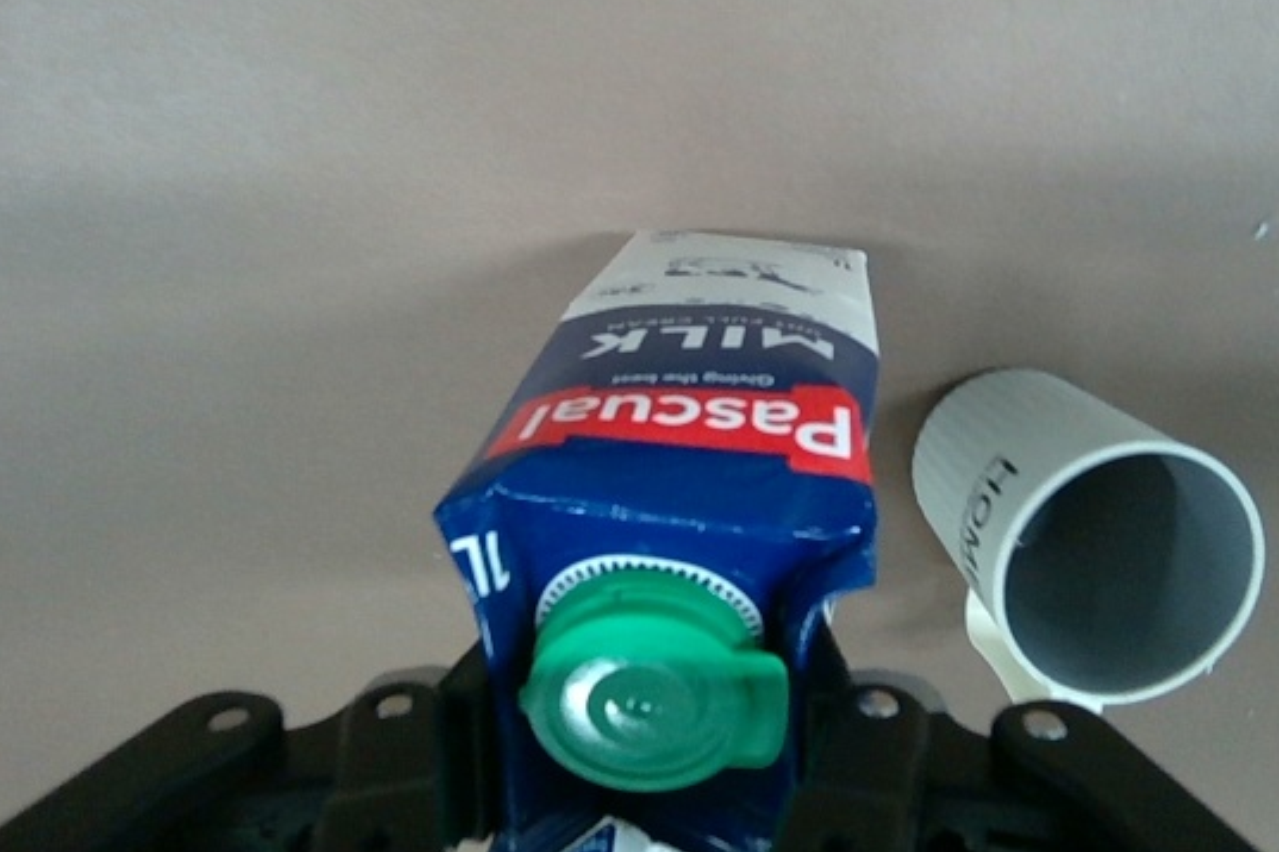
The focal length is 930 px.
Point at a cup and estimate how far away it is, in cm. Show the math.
Location: (1158, 577)
Endpoints: (1038, 373), (1157, 694)
Size in pixels = √((1157 - 1038)² + (694 - 373)²) = 342 px
Actual size ≈ 11.0 cm
Depth = focal length · actual size / size in pixels = 930 · 11.0 / 342 = 29.9 cm
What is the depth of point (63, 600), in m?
0.339
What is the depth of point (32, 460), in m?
0.329
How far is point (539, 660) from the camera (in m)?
0.122
